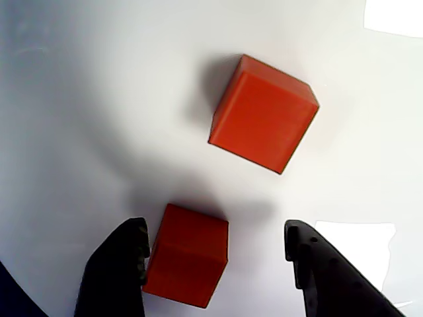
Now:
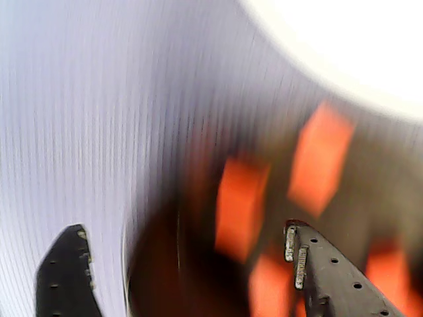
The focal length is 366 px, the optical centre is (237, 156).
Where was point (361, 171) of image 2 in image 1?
out of view
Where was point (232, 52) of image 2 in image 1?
out of view
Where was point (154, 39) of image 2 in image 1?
out of view
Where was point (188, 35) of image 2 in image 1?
out of view
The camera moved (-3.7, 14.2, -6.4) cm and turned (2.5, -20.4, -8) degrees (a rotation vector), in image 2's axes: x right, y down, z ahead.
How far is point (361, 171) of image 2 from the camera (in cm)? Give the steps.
Same point in image 1: out of view, so can't triangulate
Depth by eye ≈ 21.1 cm
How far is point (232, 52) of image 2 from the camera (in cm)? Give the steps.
Same point in image 1: out of view, so can't triangulate
Depth by eye ≈ 20.5 cm
